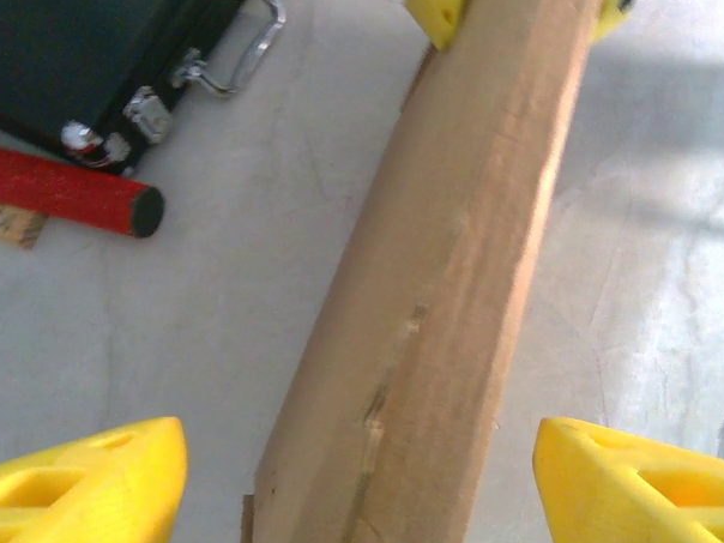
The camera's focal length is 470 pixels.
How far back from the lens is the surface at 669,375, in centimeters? Looks like 30 centimeters.
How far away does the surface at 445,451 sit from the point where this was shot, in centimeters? 13 centimeters from the camera.
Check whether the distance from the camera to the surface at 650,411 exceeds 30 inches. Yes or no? no
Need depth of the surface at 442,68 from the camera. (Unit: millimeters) Estimated at 231 millimeters.
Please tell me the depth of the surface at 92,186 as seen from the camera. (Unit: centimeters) Estimated at 32 centimeters.
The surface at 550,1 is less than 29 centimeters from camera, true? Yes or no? yes
